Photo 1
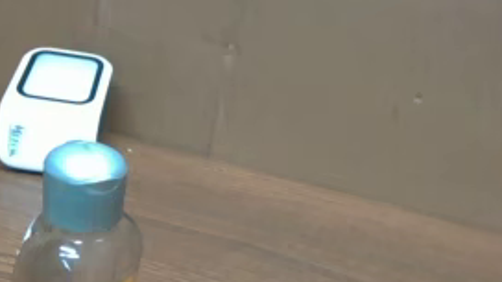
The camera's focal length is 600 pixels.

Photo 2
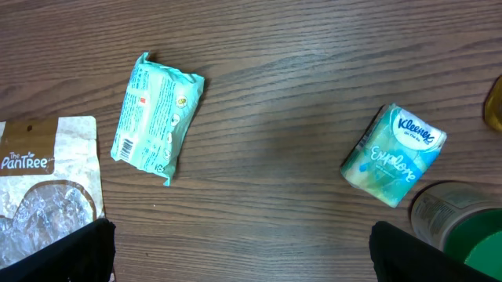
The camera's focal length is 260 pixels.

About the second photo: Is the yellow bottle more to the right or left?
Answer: Right
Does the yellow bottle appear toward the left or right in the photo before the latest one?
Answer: Left
